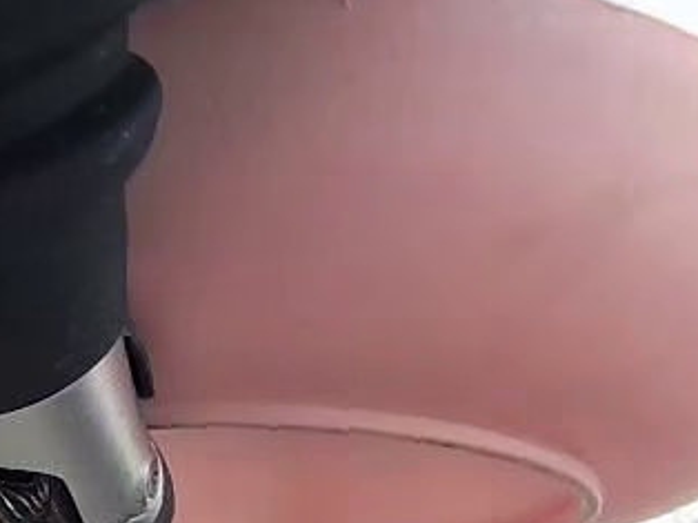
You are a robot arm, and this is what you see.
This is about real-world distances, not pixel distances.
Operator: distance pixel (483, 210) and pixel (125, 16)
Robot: Approximately 50 millimeters
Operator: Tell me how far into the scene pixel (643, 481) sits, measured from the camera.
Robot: Approximately 143 millimeters
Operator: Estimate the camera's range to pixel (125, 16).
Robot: Approximately 59 millimeters
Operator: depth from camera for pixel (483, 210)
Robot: Approximately 90 millimeters
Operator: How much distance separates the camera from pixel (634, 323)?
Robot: Approximately 105 millimeters
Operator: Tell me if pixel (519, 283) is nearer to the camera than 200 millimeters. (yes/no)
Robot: Yes
